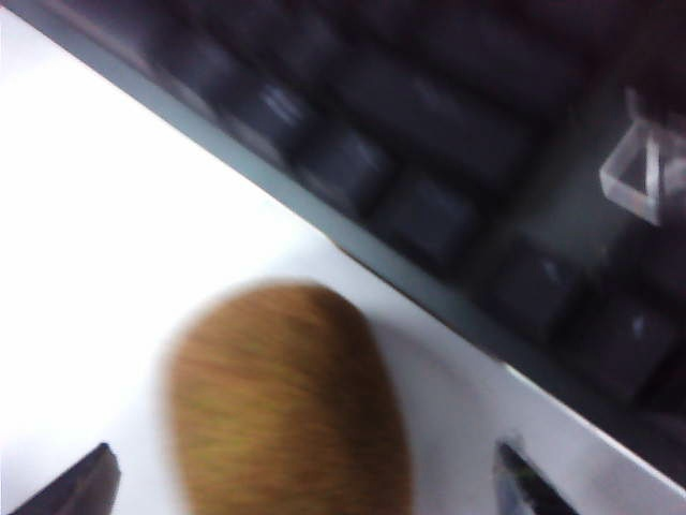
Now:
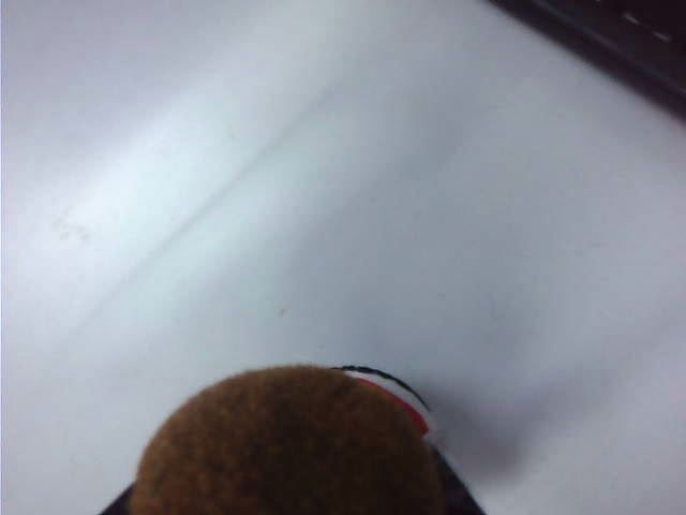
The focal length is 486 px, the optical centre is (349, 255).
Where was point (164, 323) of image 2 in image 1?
out of view
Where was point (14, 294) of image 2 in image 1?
out of view
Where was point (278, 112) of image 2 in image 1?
out of view
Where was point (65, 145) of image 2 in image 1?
out of view
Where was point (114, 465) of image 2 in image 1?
out of view
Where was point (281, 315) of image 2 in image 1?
out of view
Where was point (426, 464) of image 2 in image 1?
on the gripper
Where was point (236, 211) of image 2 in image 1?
out of view
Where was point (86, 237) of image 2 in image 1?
out of view
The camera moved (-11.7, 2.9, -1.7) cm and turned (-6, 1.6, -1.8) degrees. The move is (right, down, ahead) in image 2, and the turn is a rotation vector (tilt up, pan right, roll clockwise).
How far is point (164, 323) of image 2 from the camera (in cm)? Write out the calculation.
Match in image 1: out of view, so can't triangulate
Estimated depth: about 18.8 cm
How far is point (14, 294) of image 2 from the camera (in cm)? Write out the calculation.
Match in image 1: out of view, so can't triangulate
Estimated depth: about 19.8 cm
